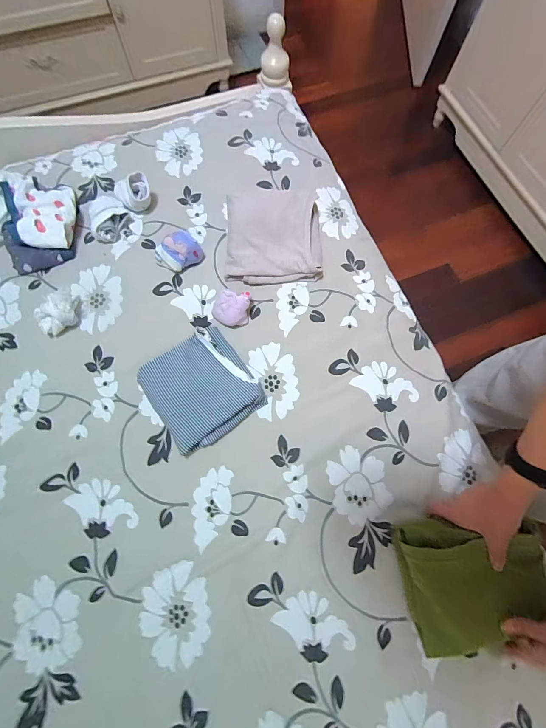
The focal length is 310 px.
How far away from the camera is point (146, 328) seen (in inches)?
24.94

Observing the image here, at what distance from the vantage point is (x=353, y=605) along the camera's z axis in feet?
1.623

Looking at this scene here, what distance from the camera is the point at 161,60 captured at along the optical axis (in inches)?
50.94

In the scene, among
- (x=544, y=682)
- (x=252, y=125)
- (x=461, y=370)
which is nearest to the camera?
(x=544, y=682)

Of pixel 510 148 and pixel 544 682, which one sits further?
pixel 510 148

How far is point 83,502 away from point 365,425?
51.9 centimetres

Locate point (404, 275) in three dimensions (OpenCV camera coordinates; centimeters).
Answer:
(53.3, -35.7, 125.7)

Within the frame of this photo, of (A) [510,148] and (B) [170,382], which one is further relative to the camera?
(A) [510,148]

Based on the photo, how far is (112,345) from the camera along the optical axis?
61.8 cm

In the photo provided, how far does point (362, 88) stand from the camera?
66.15 inches

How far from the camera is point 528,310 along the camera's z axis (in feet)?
3.826

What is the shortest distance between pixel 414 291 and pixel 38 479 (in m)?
1.323

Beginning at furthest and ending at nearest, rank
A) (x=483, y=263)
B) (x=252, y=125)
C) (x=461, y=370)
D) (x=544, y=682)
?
1. (x=483, y=263)
2. (x=461, y=370)
3. (x=252, y=125)
4. (x=544, y=682)

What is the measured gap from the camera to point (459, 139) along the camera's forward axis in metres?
1.377

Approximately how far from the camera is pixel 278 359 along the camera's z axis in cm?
61.3

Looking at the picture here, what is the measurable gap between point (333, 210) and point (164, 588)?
2.630 feet

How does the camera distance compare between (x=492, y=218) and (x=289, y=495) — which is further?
(x=492, y=218)

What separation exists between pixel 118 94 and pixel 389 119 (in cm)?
129.3

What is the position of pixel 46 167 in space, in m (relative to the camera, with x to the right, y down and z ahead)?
(-0.527, -0.457, 0.720)

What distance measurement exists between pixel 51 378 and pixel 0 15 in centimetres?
130.7

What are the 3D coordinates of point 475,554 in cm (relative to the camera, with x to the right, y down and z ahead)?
(29.3, 27.6, 44.8)

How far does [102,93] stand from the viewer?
129.8cm

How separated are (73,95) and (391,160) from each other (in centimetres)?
137.2
